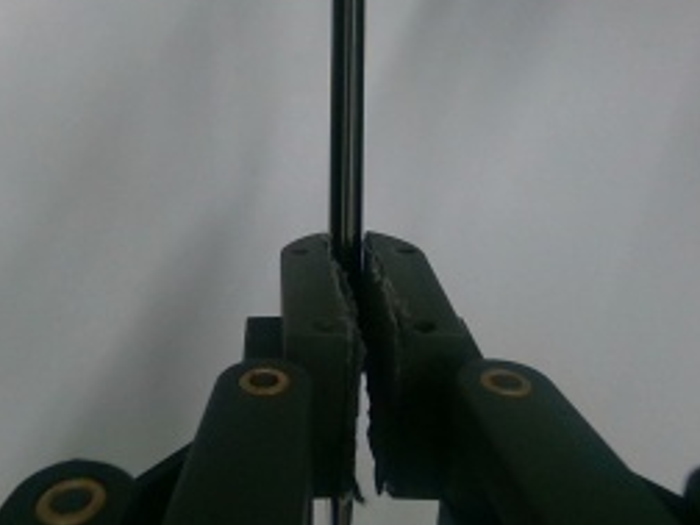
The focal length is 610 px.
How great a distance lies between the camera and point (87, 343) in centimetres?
14.7

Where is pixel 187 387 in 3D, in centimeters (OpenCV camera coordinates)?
(-4.1, 3.1, 15.0)

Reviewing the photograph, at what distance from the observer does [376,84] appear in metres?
0.173

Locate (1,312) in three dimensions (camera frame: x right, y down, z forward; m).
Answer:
(-0.088, 0.013, 0.144)

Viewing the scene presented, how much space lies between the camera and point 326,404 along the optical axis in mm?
74

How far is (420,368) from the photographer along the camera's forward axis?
0.074m

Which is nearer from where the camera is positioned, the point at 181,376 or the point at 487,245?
the point at 181,376

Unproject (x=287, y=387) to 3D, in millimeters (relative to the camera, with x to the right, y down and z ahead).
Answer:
(-7, 14, 66)

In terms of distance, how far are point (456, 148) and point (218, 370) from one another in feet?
0.297

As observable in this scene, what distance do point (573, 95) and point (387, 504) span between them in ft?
0.419

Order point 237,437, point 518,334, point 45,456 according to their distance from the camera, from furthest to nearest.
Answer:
1. point 518,334
2. point 45,456
3. point 237,437

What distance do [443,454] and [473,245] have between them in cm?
10.0

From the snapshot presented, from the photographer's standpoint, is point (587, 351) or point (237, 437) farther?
point (587, 351)

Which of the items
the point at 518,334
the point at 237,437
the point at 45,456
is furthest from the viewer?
the point at 518,334

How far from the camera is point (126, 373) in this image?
0.147 m

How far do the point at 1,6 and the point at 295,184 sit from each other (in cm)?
9.6

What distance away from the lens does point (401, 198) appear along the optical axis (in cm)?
16.9

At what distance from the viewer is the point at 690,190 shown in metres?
0.185

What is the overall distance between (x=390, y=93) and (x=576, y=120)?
0.184ft

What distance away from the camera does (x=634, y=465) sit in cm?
16.7

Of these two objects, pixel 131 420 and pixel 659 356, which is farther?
pixel 659 356

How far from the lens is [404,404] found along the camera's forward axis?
0.075m

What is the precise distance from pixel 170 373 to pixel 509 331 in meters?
0.090
